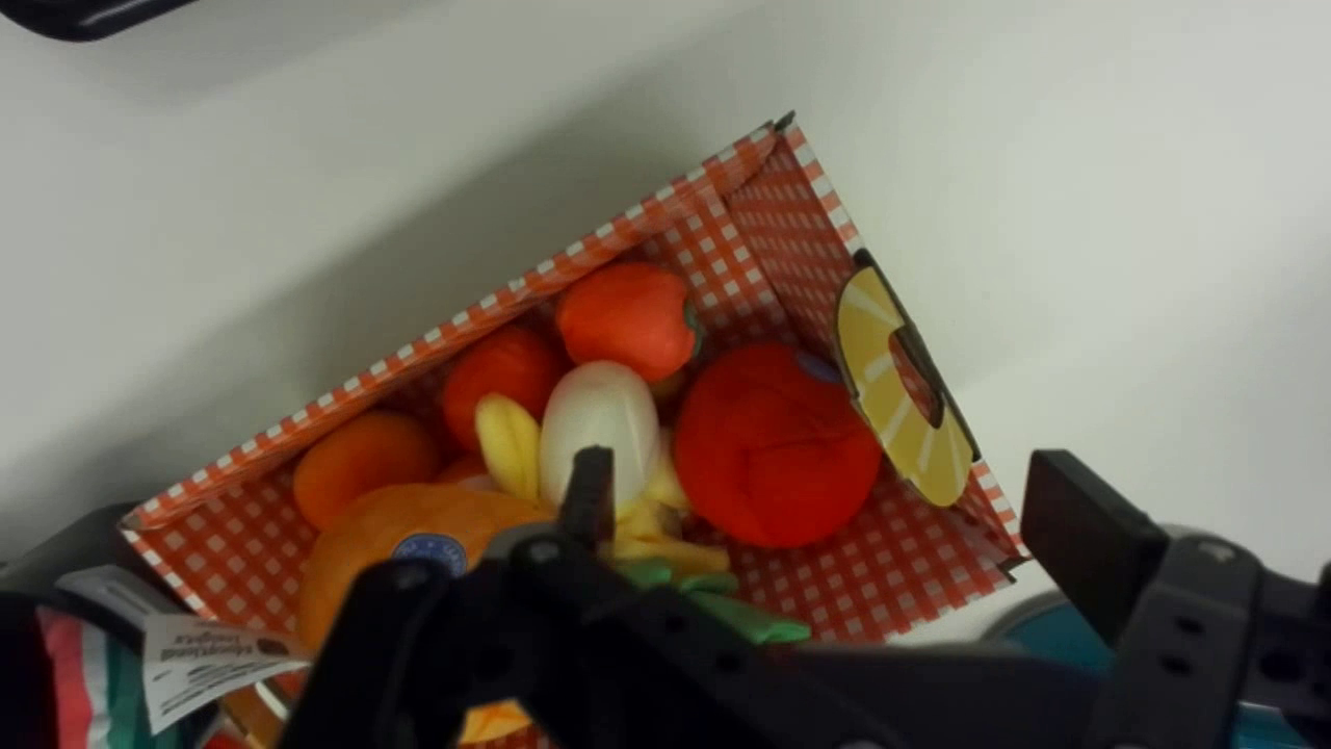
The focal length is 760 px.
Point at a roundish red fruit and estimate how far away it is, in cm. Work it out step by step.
Pixel: (775, 446)
Endpoints: (691, 388), (854, 515)
Apparent size = sqrt((854 - 691)^2 + (515 - 388)^2) = 207 px
Real size: about 7.9 cm
Depth = focal length * real size / apparent size = 760 * 7.9 / 207 = 29.0 cm
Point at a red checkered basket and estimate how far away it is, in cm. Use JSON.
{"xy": [812, 230], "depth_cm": 24.9}
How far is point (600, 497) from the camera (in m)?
0.135
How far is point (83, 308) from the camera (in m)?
0.337
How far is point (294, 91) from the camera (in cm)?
30.8
